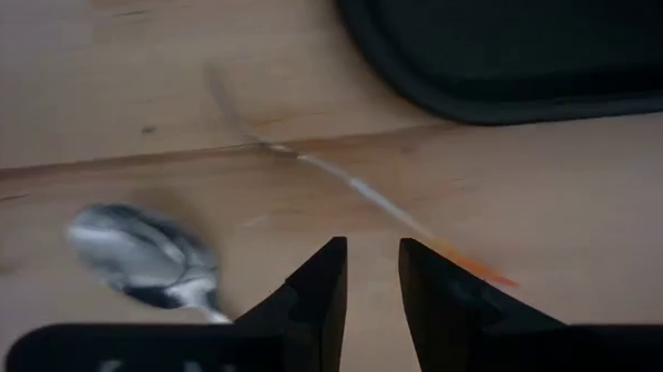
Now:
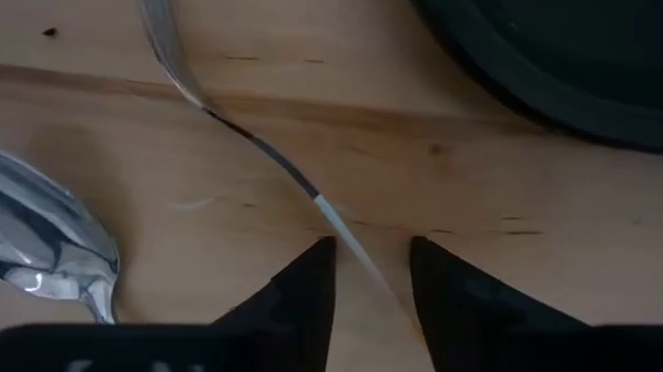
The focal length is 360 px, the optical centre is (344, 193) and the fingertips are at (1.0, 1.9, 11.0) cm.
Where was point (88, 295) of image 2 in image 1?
[196, 297]
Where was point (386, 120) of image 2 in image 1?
[371, 139]
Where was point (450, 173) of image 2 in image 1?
[416, 162]
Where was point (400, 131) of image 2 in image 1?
[381, 144]
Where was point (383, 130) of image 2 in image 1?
[370, 145]
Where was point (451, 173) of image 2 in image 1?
[416, 162]
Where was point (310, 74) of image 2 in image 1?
[317, 121]
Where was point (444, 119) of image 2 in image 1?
[405, 130]
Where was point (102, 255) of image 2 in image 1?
[206, 266]
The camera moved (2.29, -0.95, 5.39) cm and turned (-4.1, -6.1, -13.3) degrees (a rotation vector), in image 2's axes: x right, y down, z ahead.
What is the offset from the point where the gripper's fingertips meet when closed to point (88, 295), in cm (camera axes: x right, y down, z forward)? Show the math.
In image 1: (196, 297)
Lens distortion: small
With the camera's turn undone = (196, 297) rotated by (4.1, 6.1, 13.3) degrees = (225, 236)
Parallax in x = 225 - 88 = 137 px
Pixels from centre = 225 - 344 = -119 px
Depth = (focal length * move right - pixels from centre * move ahead) / parallax = (360 * 2.29 - (-119) * 5.39) / 137 = (824.4 - (-641.41)) / 137 = 1465.81 / 137 = 10.7 cm
Right of the camera = (x - centre x) * depth / focal length = (88 - 344) * 10.7 / 360 = -7.6 cm
Down from the camera = (y - centre y) * depth / focal length = (295 - 193) * 10.7 / 360 = 3.0 cm
From the fingertips = (right, down, depth) - fingertips = (-7.6, 3.0, 10.7) - (1.0, 1.9, 11.0) = (-8.6, 1.1, -0.3) cm
Between the fingers? no
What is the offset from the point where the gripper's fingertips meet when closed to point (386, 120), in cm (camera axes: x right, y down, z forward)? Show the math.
In image 1: (371, 139)
Lens distortion: small
With the camera's turn undone = (371, 139) rotated by (4.1, 6.1, 13.3) degrees = (425, 124)
Parallax in x = 425 - 386 = 39 px
Pixels from centre = 425 - 344 = 81 px
Depth = (focal length * move right - pixels from centre * move ahead) / parallax = (360 * 2.29 - 81 * 5.39) / 39 = (824.4 - 436.59) / 39 = 387.81 / 39 = 9.9 cm
Right of the camera = (x - centre x) * depth / focal length = (386 - 344) * 9.9 / 360 = 1.2 cm
Down from the camera = (y - centre y) * depth / focal length = (120 - 193) * 9.9 / 360 = -2.0 cm
From the fingertips = (right, down, depth) - fingertips = (1.2, -2.0, 9.9) - (1.0, 1.9, 11.0) = (0.2, -3.9, -1.1) cm
Between the fingers? no
